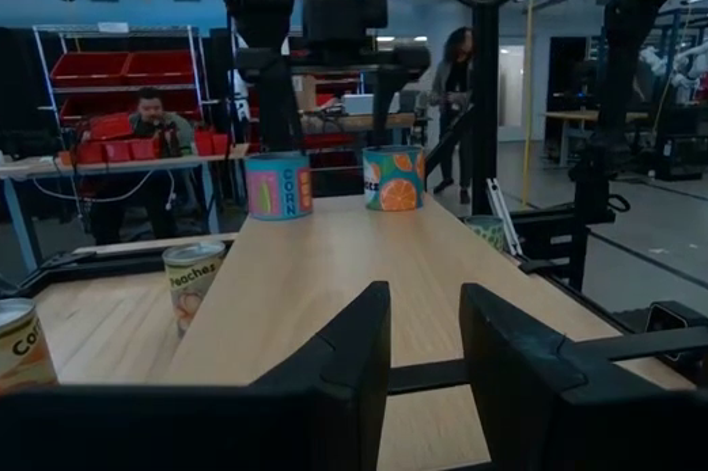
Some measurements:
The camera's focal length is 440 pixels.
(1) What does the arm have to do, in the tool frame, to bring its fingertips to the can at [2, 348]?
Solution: left 324 mm, down 152 mm, forward 198 mm
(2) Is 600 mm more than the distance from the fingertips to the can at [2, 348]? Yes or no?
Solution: yes
